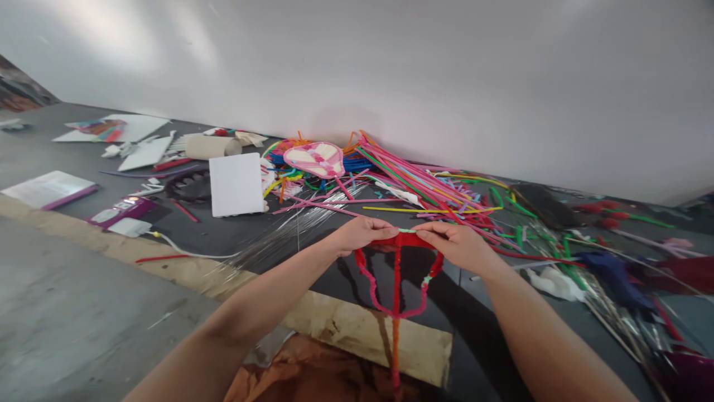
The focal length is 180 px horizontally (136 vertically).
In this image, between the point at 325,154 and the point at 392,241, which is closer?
the point at 392,241

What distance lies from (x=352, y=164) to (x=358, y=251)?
1.011 ft

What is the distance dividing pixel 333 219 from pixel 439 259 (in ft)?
0.751

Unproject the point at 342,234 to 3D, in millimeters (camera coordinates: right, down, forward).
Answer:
(-10, 66, 277)

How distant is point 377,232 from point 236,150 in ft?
1.711

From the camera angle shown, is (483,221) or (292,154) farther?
(292,154)

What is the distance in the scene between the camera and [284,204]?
1.396ft

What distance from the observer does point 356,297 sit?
0.291 meters

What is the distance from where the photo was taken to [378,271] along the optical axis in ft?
1.050

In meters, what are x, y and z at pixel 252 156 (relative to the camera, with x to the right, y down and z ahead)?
(-0.211, -0.135, 0.387)

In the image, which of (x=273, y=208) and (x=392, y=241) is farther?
(x=273, y=208)

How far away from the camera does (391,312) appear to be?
0.255m

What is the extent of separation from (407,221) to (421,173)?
0.540 feet

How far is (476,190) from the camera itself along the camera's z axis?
463 mm

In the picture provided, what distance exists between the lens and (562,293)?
0.930 ft

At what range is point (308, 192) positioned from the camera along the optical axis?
44.4cm

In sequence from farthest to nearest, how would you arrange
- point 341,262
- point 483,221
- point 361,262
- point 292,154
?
point 292,154, point 483,221, point 341,262, point 361,262

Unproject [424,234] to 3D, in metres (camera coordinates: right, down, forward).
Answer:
(0.123, 0.068, 0.283)

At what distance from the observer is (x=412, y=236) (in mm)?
294

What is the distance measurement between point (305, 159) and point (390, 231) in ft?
1.061

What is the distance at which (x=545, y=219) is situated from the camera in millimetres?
398

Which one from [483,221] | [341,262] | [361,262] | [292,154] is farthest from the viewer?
[292,154]

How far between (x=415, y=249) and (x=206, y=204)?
1.578 ft
